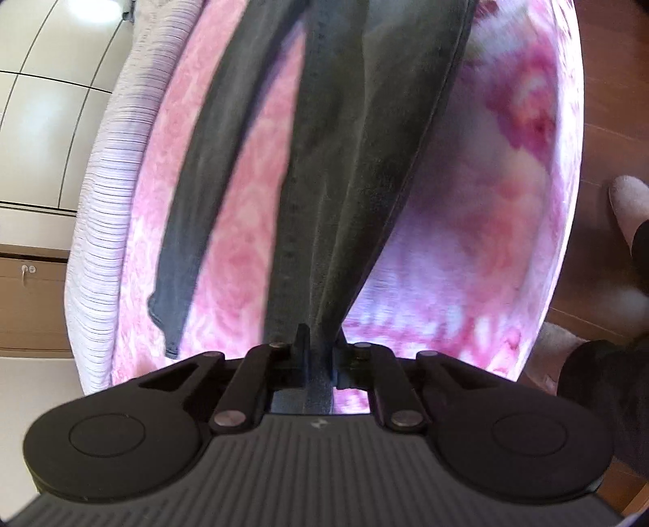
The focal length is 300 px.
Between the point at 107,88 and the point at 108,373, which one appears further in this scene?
the point at 107,88

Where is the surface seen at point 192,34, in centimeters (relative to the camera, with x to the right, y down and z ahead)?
(-36.9, -64.7, 58.9)

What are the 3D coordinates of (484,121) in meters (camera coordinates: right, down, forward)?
(0.104, -0.095, 0.161)

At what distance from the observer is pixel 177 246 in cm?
40.8

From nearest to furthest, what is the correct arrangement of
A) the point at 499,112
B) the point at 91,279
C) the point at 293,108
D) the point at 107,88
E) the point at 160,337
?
the point at 499,112 → the point at 293,108 → the point at 160,337 → the point at 91,279 → the point at 107,88

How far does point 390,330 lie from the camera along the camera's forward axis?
0.644 ft

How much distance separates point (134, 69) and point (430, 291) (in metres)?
0.887

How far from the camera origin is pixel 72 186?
1.264 m

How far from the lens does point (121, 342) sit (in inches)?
26.65

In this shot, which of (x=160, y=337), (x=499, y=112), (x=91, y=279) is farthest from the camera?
(x=91, y=279)

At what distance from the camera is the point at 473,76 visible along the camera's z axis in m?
0.162

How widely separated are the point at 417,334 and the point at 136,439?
0.170 metres

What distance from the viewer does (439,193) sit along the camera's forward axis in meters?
0.181

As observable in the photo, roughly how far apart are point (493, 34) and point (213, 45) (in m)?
0.561

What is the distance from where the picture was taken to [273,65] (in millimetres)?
311

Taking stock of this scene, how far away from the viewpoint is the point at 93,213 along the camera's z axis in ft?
2.027

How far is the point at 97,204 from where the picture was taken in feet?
2.015

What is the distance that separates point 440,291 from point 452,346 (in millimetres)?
36

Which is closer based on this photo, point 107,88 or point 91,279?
point 91,279

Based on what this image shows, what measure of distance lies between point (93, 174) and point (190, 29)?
19.00 inches

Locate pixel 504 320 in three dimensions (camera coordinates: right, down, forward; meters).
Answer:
(0.108, 0.032, 0.156)

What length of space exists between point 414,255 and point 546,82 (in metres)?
0.158

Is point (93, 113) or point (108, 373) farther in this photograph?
point (93, 113)
